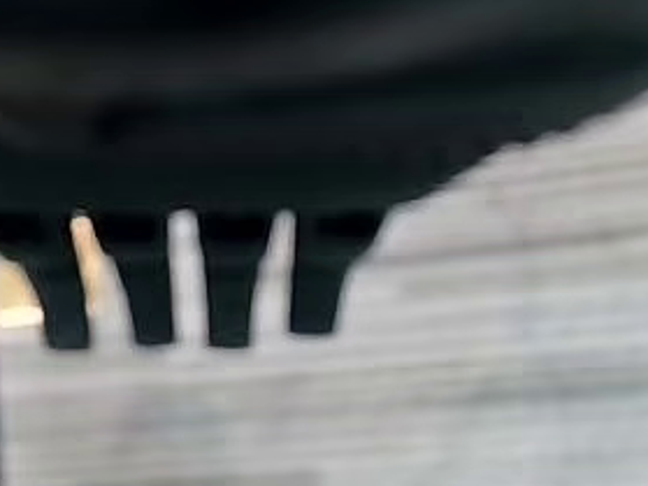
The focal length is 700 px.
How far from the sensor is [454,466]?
60.1 centimetres

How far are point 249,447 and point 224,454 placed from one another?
0.96 inches

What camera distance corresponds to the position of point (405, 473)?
23.51 inches

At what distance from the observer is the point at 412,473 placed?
597mm

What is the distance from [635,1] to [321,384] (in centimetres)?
59.5

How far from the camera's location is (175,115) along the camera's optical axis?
0.06 m

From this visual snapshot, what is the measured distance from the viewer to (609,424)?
0.61 meters

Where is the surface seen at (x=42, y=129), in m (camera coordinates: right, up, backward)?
(-0.026, 0.011, -0.065)

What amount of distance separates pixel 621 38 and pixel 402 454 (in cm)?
57.7

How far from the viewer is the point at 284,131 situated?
68mm

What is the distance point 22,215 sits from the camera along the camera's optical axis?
96 millimetres

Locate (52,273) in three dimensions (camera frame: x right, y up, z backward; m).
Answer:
(-0.047, -0.005, -0.117)

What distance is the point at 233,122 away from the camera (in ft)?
0.22

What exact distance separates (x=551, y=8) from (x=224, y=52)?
0.03 metres

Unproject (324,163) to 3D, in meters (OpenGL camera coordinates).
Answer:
(0.000, 0.008, -0.074)

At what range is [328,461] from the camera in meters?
0.61

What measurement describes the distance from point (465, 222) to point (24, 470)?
48.3 centimetres
